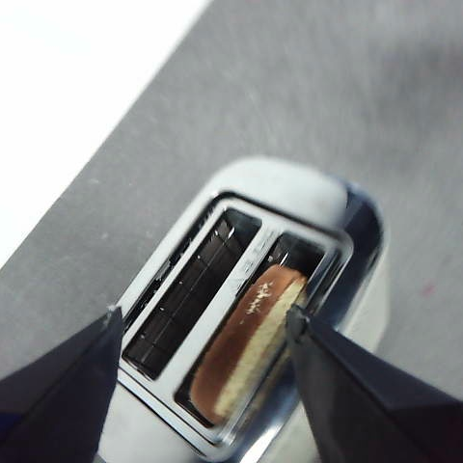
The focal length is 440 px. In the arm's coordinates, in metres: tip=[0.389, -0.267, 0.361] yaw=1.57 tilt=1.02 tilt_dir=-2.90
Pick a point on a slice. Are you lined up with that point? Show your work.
Slice: pixel (252, 341)
Where the gripper would land if lowered straight down: below the image
Gap right in the image ≈ -0.021 m
Gap up in the image ≈ 0.043 m
Image right, in the arm's axes = (cos(yaw), sin(yaw)) = (cos(1.57), sin(1.57)) = (0.001, 1.000)
Image up, in the arm's axes = (-sin(yaw), cos(yaw)) = (-1.000, 0.001)
Move = gap right × image right + gap up × image up = -0.021 × (0.001, 1.000) + 0.043 × (-1.000, 0.001) = (-0.043, -0.021) m
New position = tip + move = (0.389, -0.267) + (-0.043, -0.021) = (0.346, -0.288) m
Length of the move = √((-0.043)² + (-0.021)²) = 0.048 m
Lined up (within 0.02 m)? 0.048 ≥ 0.02, so no
